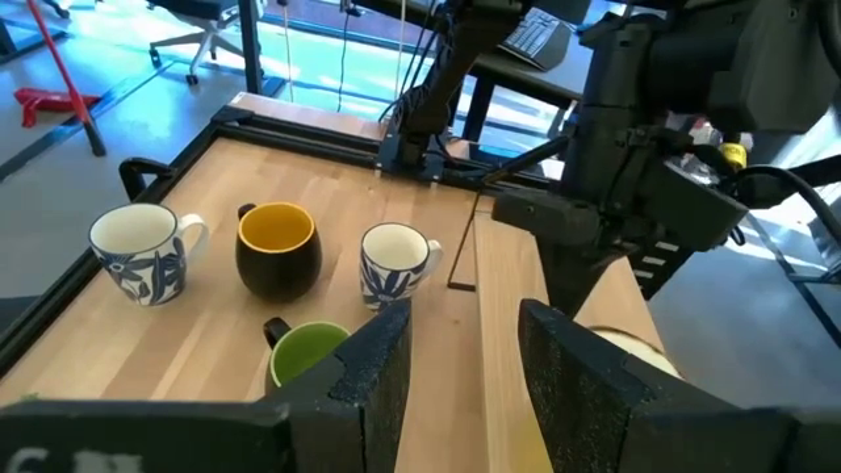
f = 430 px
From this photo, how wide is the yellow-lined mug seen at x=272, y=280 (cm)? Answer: 9.9
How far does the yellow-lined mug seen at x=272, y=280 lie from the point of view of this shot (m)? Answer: 0.514
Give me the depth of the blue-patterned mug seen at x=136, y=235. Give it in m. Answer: 0.480
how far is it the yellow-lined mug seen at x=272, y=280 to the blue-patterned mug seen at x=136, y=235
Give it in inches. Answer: 6.2
